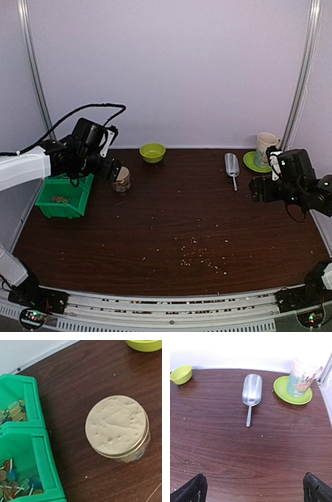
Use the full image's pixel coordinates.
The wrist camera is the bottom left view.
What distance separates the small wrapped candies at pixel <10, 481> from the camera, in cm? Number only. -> 33.4
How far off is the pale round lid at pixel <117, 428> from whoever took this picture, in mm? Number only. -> 265
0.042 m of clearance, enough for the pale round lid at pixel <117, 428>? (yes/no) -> No
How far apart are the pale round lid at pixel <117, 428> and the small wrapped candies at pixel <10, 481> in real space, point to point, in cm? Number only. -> 23.0
